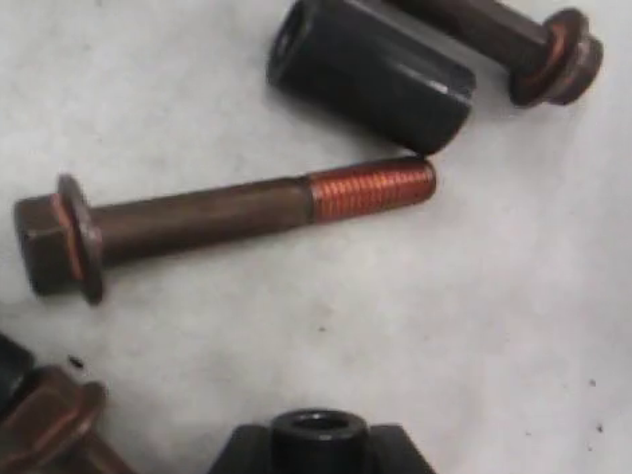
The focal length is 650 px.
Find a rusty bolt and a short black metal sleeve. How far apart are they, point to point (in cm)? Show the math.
Rusty bolt: pixel (553, 59), depth ~ 12.9 cm
Short black metal sleeve: pixel (345, 54), depth ~ 11.0 cm
Difference in the image plane ~ 4.2 cm
Depth difference = 12.9 - 11.0 = 1.9 cm
Total distance = sqrt(difference in the image plane**2 + depth difference**2) = sqrt(4.2**2 + 1.9**2) = 4.6 cm
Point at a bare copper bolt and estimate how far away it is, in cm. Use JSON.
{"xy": [70, 241], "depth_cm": 9.5}
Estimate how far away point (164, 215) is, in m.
0.104
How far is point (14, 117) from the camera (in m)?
0.105
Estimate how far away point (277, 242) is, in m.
0.123
